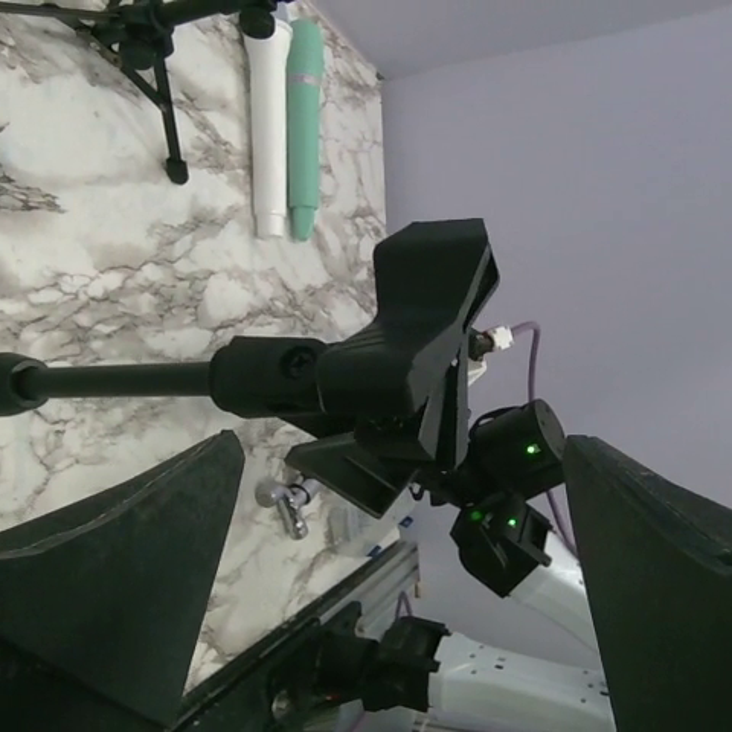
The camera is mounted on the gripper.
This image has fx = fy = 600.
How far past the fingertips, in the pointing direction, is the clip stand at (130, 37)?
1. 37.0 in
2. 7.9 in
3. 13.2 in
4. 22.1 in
3.
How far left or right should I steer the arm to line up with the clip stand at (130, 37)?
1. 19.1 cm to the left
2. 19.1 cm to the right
1.
